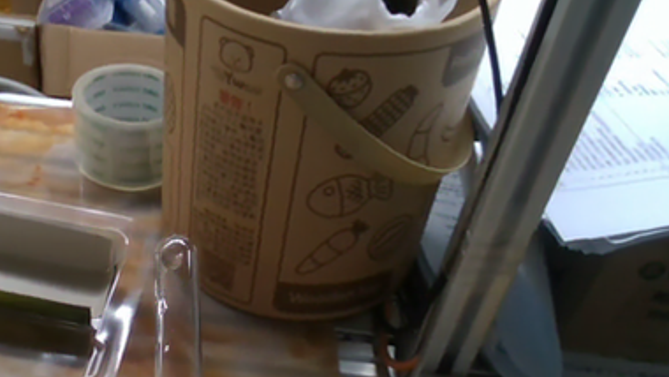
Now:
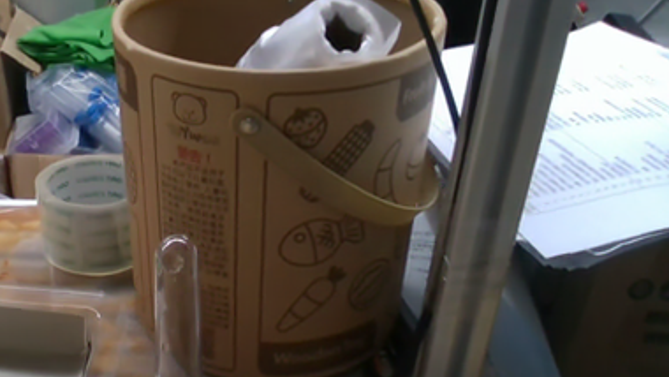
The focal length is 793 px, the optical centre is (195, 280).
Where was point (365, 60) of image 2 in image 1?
[418, 27]
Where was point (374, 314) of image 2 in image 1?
[391, 265]
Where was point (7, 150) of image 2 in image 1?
[39, 18]
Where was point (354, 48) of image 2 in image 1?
[409, 12]
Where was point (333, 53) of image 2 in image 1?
[387, 16]
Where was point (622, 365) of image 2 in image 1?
[621, 336]
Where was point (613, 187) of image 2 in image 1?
[643, 172]
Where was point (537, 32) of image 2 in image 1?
[592, 35]
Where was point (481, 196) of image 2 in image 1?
[511, 182]
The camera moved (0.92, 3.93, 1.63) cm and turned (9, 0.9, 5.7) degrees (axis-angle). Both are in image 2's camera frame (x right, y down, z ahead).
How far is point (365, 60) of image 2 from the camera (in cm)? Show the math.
Match in image 1: (418, 27)
Lens distortion: small
Without the rotation = (418, 27) rotated by (-9, -0.9, -5.7) degrees = (377, 140)
Disparity in y = 140 - 60 = 80 px
Pixels from centre = 140 - 280 = -140 px
Depth = (focal length · move down - pixels from centre · move ahead) / disparity = (793 · 3.93 - (-140) · 1.63) / 80 = (3116.49 - (-228.2)) / 80 = 3344.69 / 80 = 41.8 cm
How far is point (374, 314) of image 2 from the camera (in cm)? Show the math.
Match in image 1: (391, 265)
Lens distortion: small
Without the rotation = (391, 265) rotated by (-9, -0.9, -5.7) degrees = (383, 371)
Disparity in y = 371 - 314 = 57 px
Pixels from centre = 371 - 280 = 91 px
Depth = (focal length · move down - pixels from centre · move ahead) / disparity = (793 · 3.93 - 91 · 1.63) / 57 = (3116.49 - 148.33) / 57 = 2968.16 / 57 = 52.1 cm
